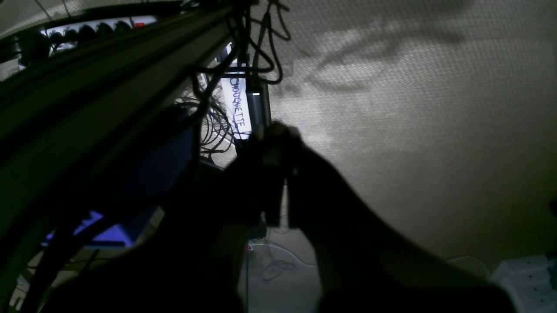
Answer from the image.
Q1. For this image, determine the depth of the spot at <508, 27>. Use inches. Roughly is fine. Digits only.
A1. 21

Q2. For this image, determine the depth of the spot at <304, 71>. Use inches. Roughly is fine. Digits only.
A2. 24

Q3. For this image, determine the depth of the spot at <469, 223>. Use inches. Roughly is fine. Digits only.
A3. 35

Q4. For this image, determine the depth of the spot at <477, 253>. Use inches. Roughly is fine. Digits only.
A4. 38

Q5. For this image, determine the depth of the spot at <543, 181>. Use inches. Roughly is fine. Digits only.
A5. 30

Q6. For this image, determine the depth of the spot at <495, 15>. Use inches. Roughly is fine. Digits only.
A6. 21

